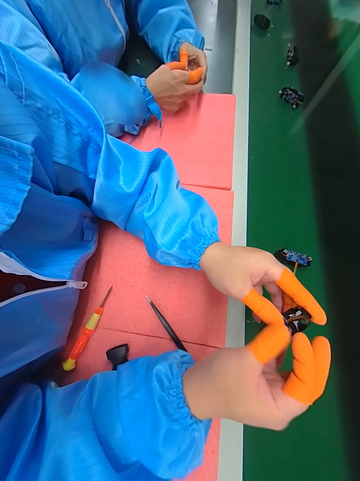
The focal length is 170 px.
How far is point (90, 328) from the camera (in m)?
0.242
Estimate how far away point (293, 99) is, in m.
0.406
